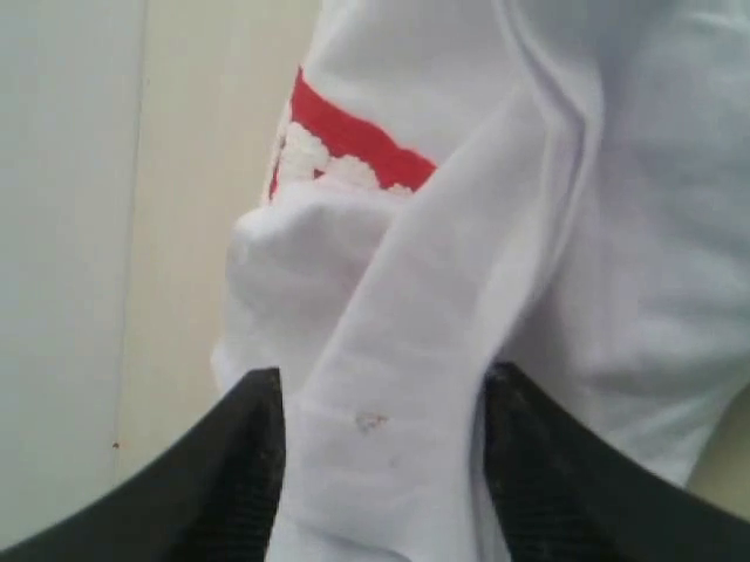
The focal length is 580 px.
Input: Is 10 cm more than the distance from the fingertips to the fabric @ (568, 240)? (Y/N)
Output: Y
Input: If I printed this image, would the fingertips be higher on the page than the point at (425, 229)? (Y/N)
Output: N
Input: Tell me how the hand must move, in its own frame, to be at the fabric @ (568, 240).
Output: right 4.2 cm, up 3.0 cm and forward 2.1 cm
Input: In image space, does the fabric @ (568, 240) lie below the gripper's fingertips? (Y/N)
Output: N
